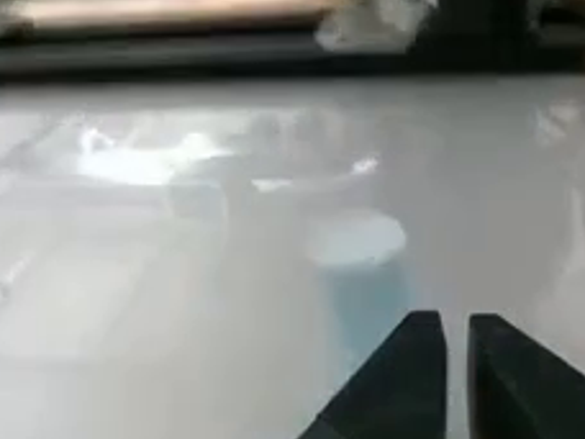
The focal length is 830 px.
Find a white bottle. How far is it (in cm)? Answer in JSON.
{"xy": [360, 278], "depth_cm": 21.9}
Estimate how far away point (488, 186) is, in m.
0.348
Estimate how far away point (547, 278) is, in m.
0.293
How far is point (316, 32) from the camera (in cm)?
51.5
